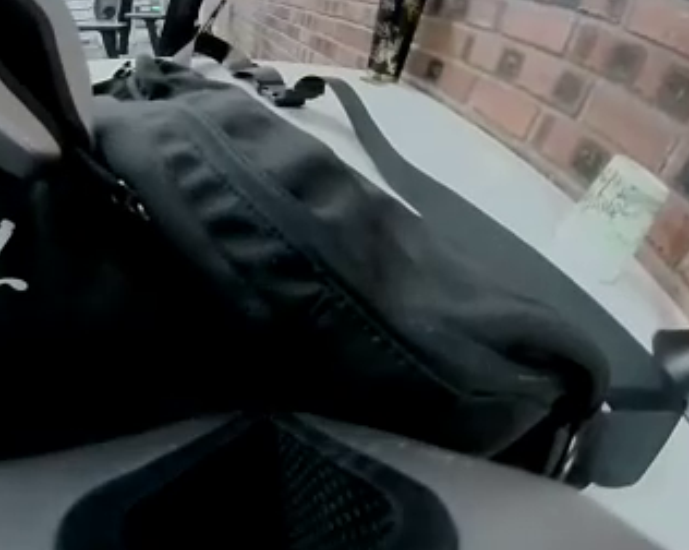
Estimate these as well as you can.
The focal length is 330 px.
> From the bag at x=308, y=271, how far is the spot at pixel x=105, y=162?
0.101 meters
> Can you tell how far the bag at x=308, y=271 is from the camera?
0.099 meters from the camera.
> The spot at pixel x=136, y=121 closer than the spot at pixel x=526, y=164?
yes
